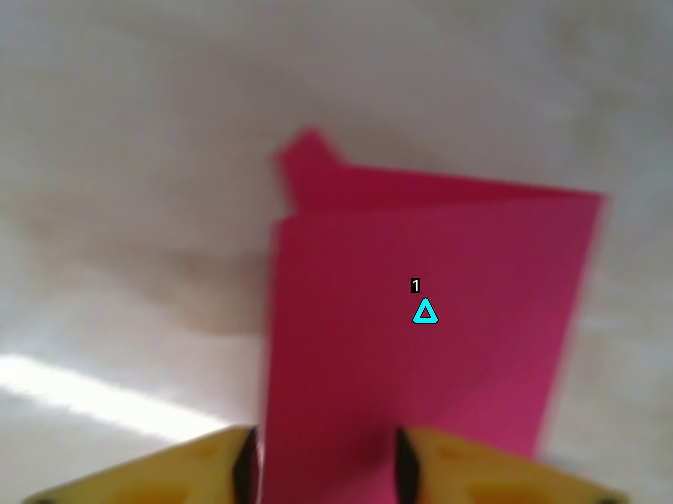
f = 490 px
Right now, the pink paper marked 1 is 3.3cm from the gripper tips.
